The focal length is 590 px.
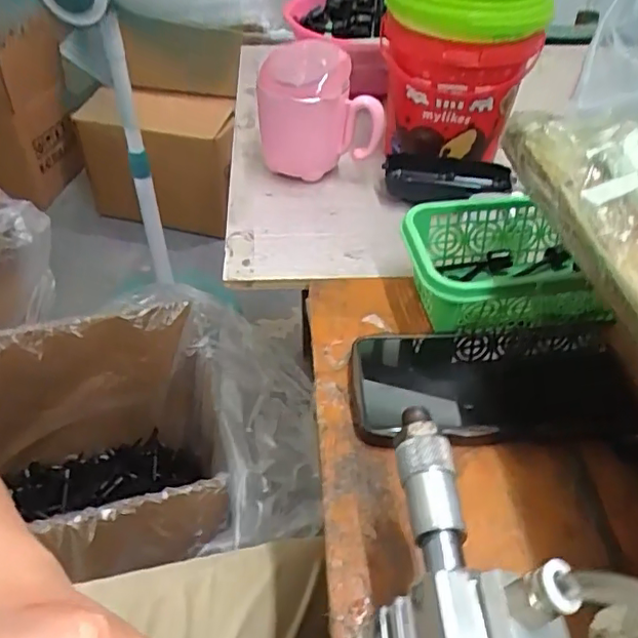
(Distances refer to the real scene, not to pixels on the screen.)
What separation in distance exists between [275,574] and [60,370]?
1.616 ft

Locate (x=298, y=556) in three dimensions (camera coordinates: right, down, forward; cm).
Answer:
(-1.6, 18.6, 46.0)

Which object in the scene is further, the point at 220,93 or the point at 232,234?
the point at 220,93

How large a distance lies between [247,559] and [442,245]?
286mm

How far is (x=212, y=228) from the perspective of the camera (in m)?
1.596

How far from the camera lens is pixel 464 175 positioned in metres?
0.533

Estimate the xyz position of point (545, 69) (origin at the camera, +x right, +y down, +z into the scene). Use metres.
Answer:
(0.305, -0.337, 0.792)

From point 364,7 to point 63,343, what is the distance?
1.821 feet

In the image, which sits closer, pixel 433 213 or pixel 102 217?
pixel 433 213

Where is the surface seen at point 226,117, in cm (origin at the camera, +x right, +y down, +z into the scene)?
(-24.3, -52.9, 154.1)

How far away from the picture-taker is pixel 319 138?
20.47 inches

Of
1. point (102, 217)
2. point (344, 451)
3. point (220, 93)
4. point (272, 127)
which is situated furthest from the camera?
point (102, 217)

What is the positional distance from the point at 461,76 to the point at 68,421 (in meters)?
0.733

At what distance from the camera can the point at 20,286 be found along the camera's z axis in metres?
1.100

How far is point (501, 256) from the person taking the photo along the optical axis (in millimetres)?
427

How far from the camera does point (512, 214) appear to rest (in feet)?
1.383

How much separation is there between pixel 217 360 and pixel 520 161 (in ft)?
1.615

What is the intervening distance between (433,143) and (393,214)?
0.268 feet

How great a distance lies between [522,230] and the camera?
0.432 m

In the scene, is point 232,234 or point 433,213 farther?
point 232,234

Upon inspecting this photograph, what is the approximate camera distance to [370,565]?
284 mm

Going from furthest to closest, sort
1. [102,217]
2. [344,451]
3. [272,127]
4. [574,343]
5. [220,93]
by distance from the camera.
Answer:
1. [102,217]
2. [220,93]
3. [272,127]
4. [574,343]
5. [344,451]

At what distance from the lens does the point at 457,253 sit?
1.413 feet
